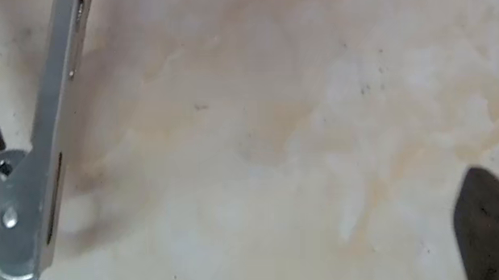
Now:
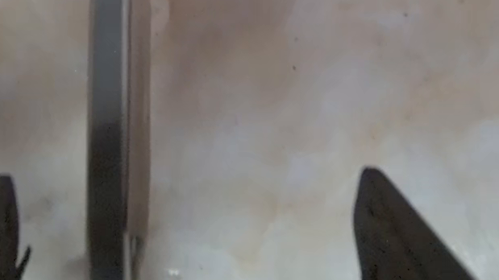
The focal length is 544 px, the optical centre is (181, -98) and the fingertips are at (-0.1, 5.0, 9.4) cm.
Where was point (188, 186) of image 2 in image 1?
[120, 28]
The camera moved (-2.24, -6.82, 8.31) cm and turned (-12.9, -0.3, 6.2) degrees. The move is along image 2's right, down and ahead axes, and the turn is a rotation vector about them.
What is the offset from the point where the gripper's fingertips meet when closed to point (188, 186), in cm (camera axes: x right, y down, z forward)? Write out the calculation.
Match in image 1: (120, 28)
Lens distortion: small
Without the rotation = (120, 28) rotated by (12.9, 0.3, -6.2) degrees = (132, -91)
Parallax in y = -91 - 186 = -277 px
Pixels from centre = -91 - (-98) = 7 px
Depth = (focal length · move down - pixels from centre · move ahead) / parallax = (544 · (-6.82) - 7 · 8.31) / (-277) = (-3710.08 - 58.17) / (-277) = -3768.25 / (-277) = 13.6 cm
Right of the camera ≈ 0.2 cm
Down from the camera ≈ 6.7 cm
Offset = (right, down, depth) - fingertips = (0.2, 6.7, 13.6) - (-0.1, 5.0, 9.4) = (0.3, 1.7, 4.2) cm
Between the fingers? no
